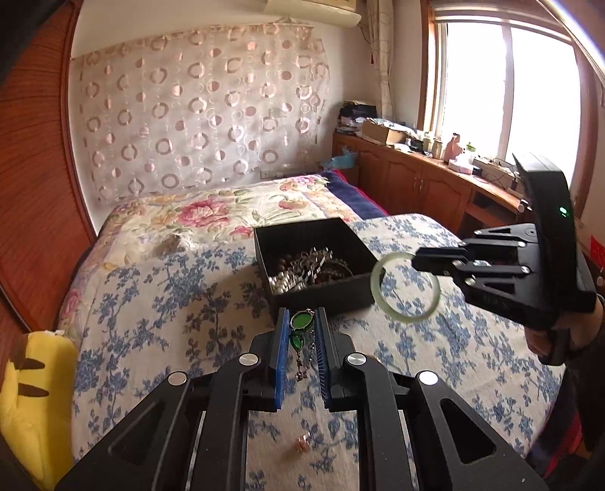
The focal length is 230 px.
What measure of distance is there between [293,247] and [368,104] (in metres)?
2.171

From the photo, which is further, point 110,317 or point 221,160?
point 221,160

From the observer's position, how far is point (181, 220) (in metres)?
1.026

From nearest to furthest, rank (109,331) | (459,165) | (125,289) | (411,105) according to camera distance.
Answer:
(109,331), (125,289), (459,165), (411,105)

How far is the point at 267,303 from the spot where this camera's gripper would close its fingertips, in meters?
0.154

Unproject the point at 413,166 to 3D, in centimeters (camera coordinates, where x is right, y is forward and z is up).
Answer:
(76.9, 139.7, 62.8)

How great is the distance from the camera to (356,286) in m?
0.242

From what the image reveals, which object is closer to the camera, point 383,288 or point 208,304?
point 208,304

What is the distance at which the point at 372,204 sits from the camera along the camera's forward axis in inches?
47.15

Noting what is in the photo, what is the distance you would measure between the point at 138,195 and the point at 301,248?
2.028 metres

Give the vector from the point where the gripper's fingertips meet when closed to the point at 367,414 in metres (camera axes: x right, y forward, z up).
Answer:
(0.019, -0.076, -0.011)

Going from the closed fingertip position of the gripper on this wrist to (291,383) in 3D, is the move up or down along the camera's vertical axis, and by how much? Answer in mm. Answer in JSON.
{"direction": "down", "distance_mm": 85}

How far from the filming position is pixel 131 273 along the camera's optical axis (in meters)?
0.302

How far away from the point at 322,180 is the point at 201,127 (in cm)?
115.0

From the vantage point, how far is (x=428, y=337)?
9.32 inches

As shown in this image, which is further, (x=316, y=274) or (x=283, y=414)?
(x=316, y=274)

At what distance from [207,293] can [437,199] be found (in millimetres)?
1479

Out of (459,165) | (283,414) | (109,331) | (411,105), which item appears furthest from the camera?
(411,105)

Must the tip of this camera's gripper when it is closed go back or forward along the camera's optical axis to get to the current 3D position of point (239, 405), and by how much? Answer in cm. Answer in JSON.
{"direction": "back", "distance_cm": 7.2}

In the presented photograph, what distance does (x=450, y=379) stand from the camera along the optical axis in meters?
0.189

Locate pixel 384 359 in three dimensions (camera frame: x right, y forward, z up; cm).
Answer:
(8.7, 21.8, -10.8)

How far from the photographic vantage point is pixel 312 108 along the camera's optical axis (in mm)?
1853

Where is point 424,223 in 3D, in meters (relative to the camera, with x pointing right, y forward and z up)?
(0.273, 0.463, 0.075)

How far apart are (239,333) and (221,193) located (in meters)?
1.158

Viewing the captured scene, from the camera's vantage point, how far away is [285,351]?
0.089 metres

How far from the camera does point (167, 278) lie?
30.1 centimetres

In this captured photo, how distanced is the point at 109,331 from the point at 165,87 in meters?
1.978
